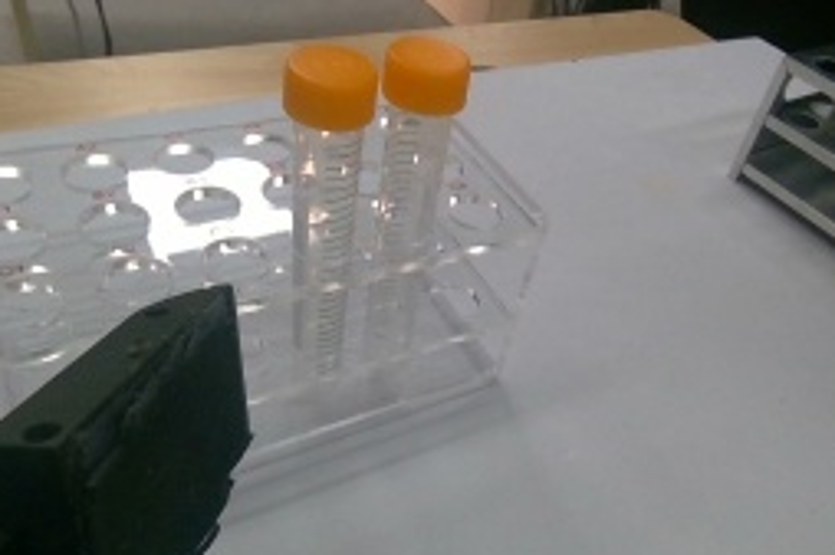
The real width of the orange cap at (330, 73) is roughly 2.0 cm.
